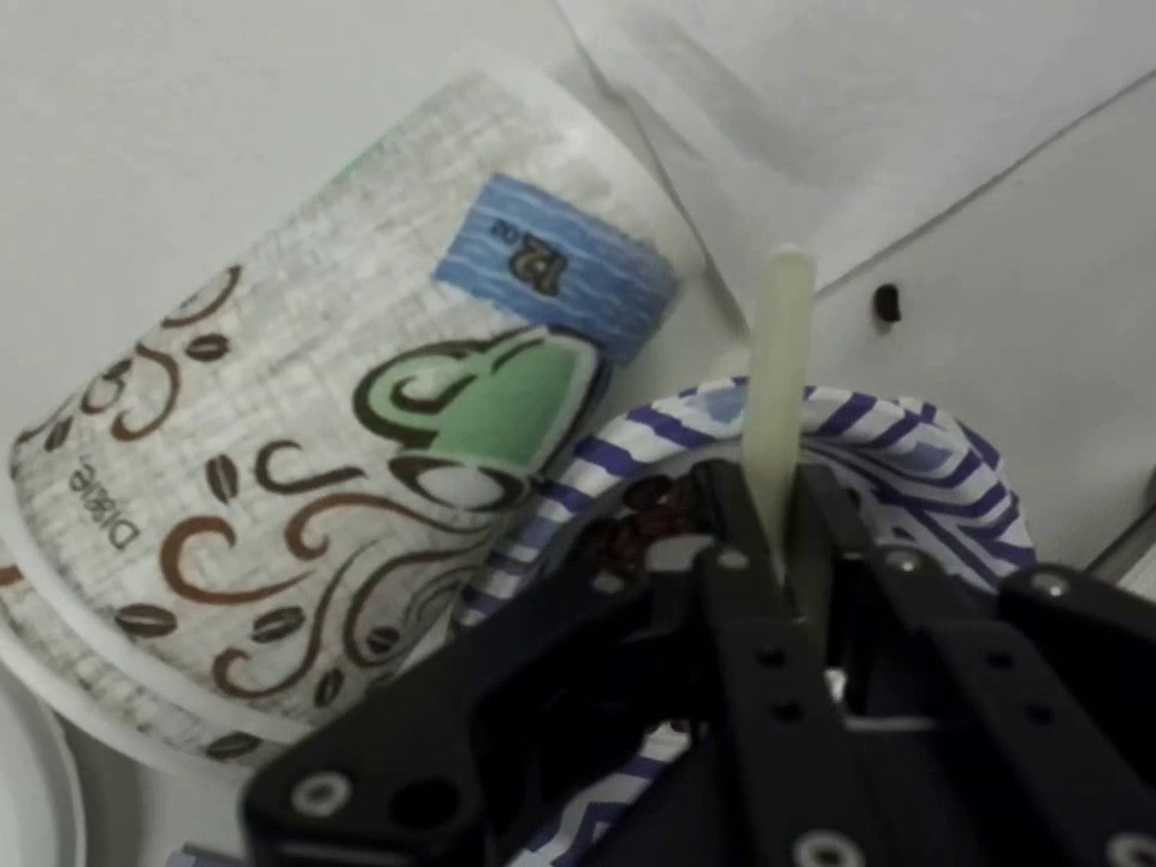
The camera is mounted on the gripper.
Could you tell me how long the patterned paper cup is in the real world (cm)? 11.5 centimetres
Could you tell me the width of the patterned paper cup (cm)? 6.7 centimetres
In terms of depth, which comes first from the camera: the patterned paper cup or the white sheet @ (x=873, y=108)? the patterned paper cup
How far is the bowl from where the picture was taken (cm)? 20.6 centimetres
